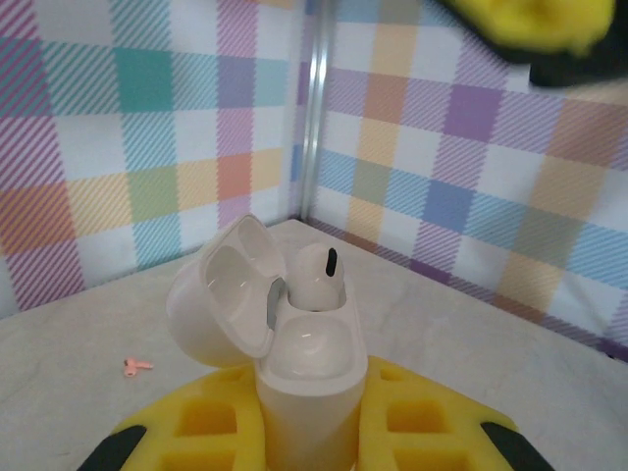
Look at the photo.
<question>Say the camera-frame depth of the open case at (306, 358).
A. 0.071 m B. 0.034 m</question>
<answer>A</answer>
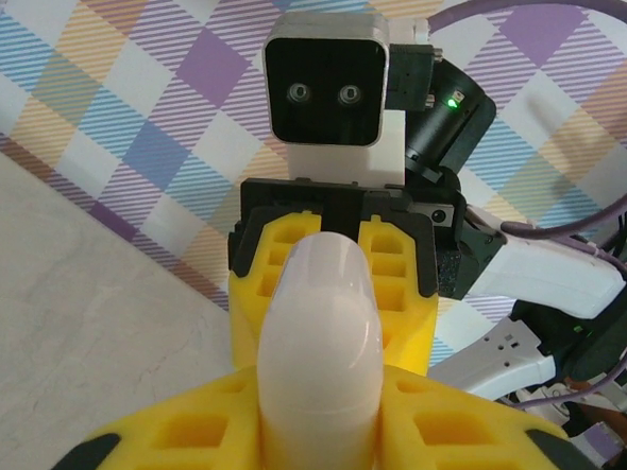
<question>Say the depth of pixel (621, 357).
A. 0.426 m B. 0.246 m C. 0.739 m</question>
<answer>A</answer>
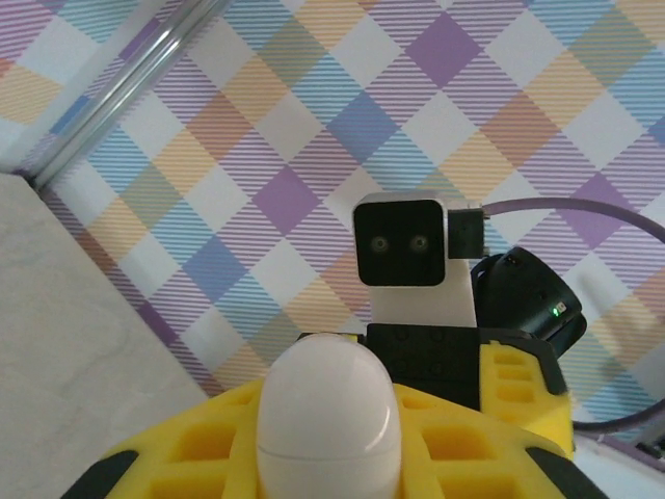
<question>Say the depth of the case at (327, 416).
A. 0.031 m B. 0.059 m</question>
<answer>B</answer>
